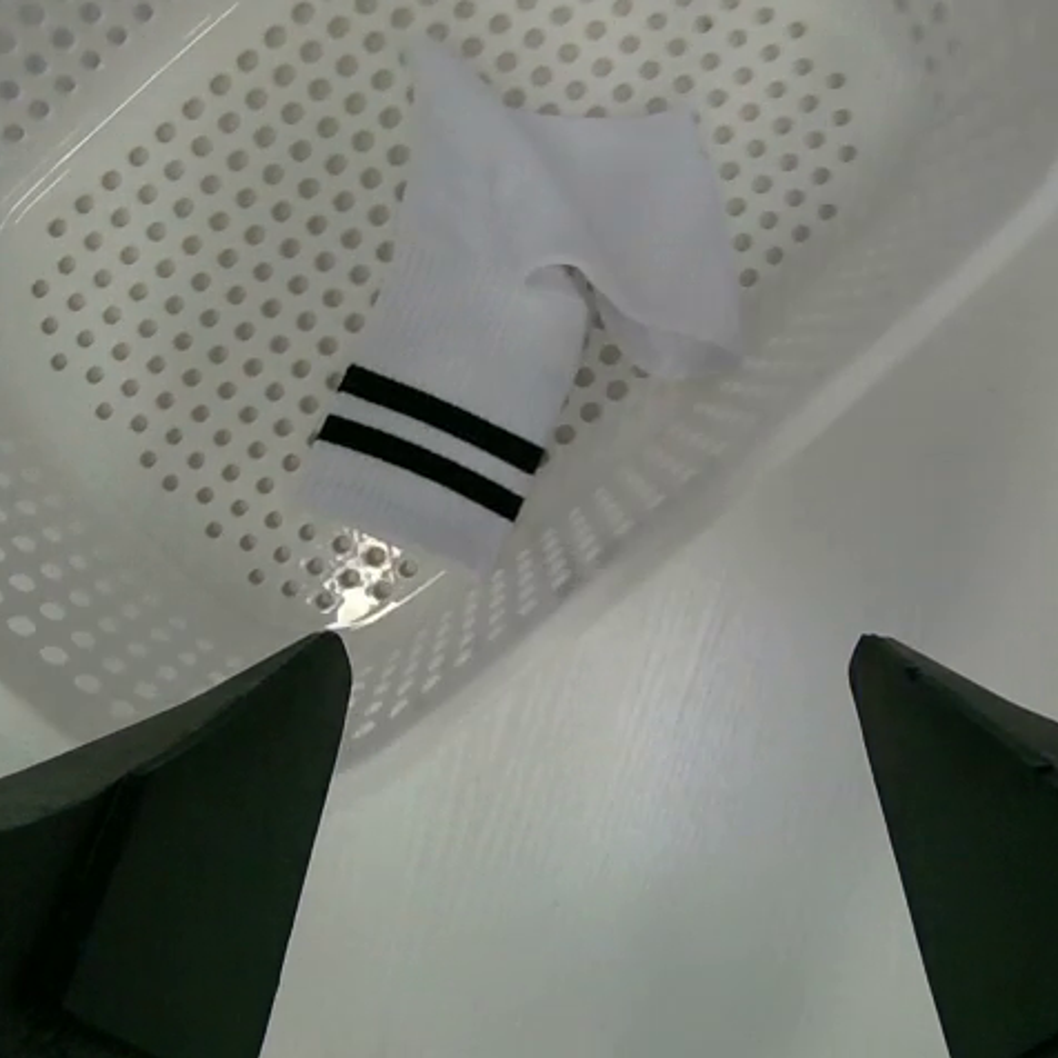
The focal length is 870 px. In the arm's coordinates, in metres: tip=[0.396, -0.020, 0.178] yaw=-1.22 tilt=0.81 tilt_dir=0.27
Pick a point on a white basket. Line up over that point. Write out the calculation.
White basket: at (152, 187)
Where the gripper would land: (584, 596)
Error right in the image ≈ -0.142 m
Error up in the image ≈ 0.127 m
Image right, in the arm's axes = (cos(yaw), sin(yaw)) = (cos(-1.22), sin(-1.22)) = (0.344, -0.939)
Image up, in the arm's axes = (-sin(yaw), cos(yaw)) = (0.939, 0.344)
Move = error right × image right + error up × image up = -0.142 × (0.344, -0.939) + 0.127 × (0.939, 0.344) = (0.070, 0.177) m
Goal = tip + move = (0.396, -0.020) + (0.070, 0.177) = (0.466, 0.157) m
Length of the move = √(0.070² + 0.177²) = 0.190 m
Lined up to begin with (within 0.02 m)? 0.190 ≥ 0.02, so no
